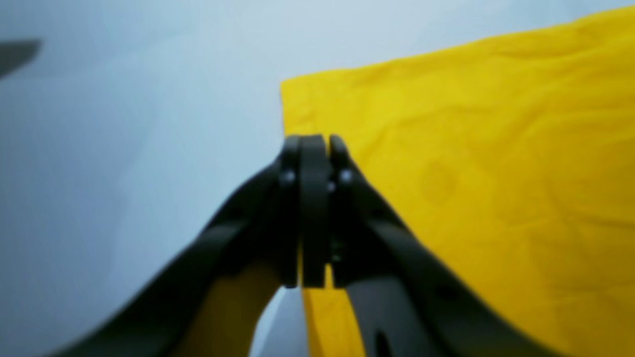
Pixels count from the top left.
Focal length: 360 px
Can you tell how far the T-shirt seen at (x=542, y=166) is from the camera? Looks like 19.8 centimeters.
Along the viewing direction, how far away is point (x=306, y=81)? It's about 25.7 centimeters away.
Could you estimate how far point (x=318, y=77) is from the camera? 25.7 centimeters from the camera.
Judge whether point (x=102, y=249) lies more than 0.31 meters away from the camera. no
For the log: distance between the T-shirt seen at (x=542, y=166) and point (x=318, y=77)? Around 15.1 centimeters, point to point.
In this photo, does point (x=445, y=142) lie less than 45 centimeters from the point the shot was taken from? yes
